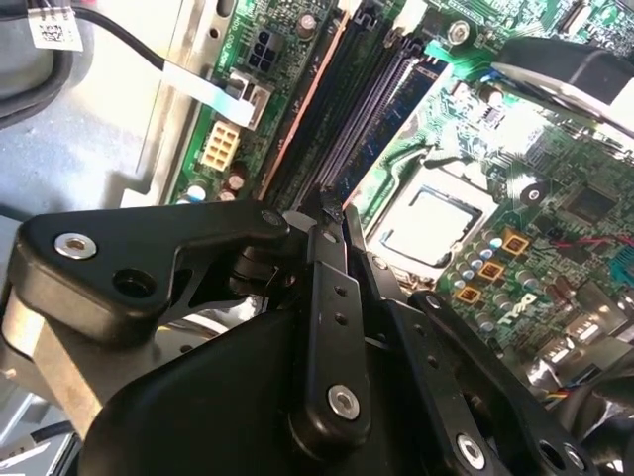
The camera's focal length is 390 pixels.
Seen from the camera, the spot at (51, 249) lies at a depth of 66 mm.
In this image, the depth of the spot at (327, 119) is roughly 161 mm.
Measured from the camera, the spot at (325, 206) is 148 mm away.
